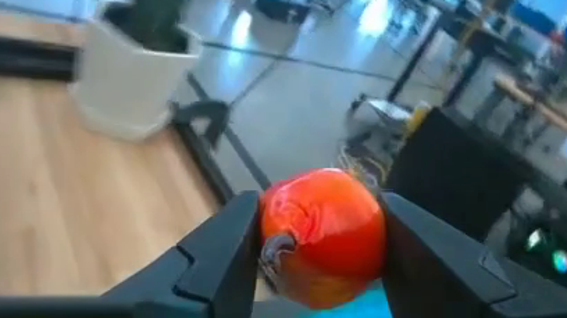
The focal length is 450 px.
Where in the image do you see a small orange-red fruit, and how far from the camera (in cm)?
(321,232), 8.9 cm

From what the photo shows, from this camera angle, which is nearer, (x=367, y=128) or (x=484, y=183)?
(x=484, y=183)

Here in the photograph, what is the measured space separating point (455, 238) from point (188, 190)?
509 millimetres

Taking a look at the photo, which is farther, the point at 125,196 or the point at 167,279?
the point at 125,196

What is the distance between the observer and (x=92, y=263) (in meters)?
0.426

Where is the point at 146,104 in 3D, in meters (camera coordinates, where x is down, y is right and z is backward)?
(-0.068, -0.171, -0.559)

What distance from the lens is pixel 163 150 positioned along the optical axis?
0.604 m

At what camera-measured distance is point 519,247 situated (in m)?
2.111

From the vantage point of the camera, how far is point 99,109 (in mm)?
555

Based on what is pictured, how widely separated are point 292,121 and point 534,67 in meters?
1.454

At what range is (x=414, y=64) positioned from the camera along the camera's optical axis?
10.888 ft

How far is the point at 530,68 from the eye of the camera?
8.509 feet

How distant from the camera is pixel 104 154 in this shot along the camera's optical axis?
1.791 feet

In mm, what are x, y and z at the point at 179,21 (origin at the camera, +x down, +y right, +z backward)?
(-167, -126, -538)

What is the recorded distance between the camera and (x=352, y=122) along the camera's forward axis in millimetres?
3141

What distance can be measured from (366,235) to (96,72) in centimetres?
51.3

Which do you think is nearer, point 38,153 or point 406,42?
point 38,153

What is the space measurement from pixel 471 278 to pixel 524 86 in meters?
2.739
